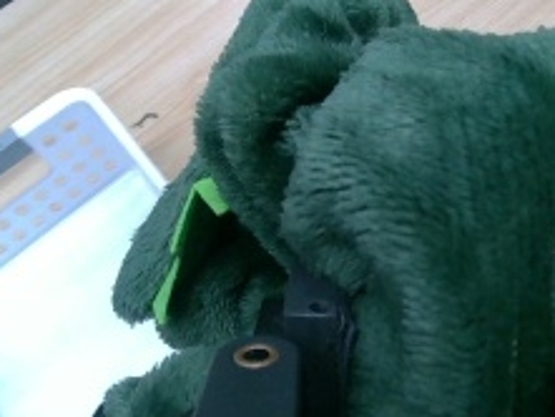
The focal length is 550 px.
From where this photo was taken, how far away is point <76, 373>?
Looks like 0.333 m.
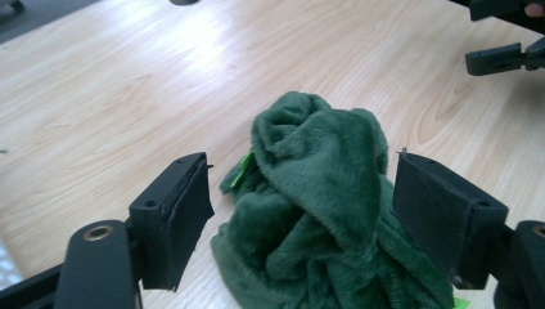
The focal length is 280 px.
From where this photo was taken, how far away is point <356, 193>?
Looks like 0.144 m.
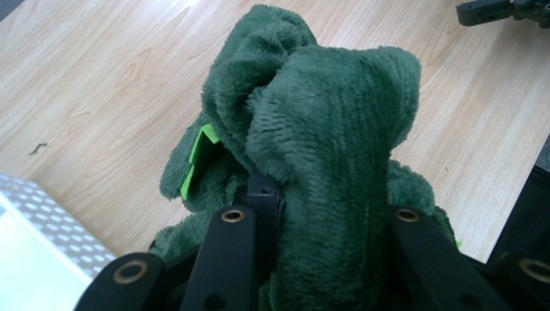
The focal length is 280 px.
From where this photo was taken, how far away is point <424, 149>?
Looks like 0.279 m.
